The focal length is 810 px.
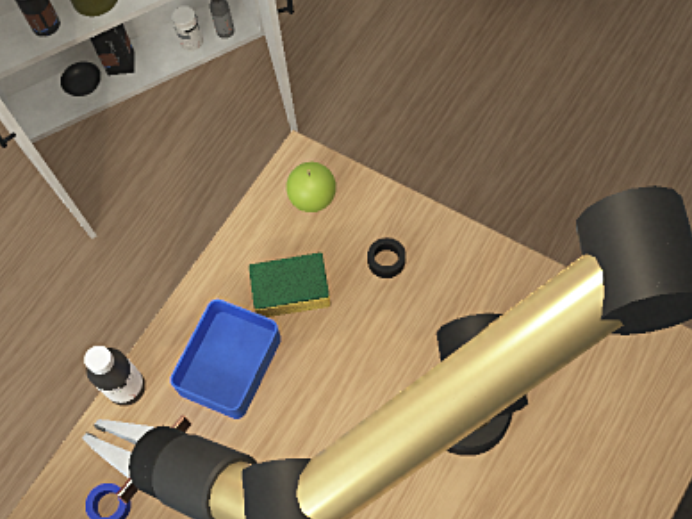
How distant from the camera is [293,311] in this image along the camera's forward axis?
102.6 centimetres

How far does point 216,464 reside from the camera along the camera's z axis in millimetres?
699

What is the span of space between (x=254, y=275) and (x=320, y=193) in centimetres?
13.5

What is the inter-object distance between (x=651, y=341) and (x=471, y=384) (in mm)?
470

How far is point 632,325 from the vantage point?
24.34 inches

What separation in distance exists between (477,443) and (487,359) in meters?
0.330

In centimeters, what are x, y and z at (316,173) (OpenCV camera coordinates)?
(-3.8, -10.7, 105.3)

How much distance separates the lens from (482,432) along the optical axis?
0.918m

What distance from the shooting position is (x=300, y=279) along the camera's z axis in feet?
3.328

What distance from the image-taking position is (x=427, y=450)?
62.5 cm

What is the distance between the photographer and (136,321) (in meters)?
1.826

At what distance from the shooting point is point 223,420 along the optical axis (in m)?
0.974

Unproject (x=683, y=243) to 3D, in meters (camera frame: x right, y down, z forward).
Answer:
(0.240, -0.010, 0.591)

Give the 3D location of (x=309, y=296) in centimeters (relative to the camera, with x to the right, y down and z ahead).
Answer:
(-4.5, 4.7, 100.3)

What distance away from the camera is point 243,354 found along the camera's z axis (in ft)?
3.308
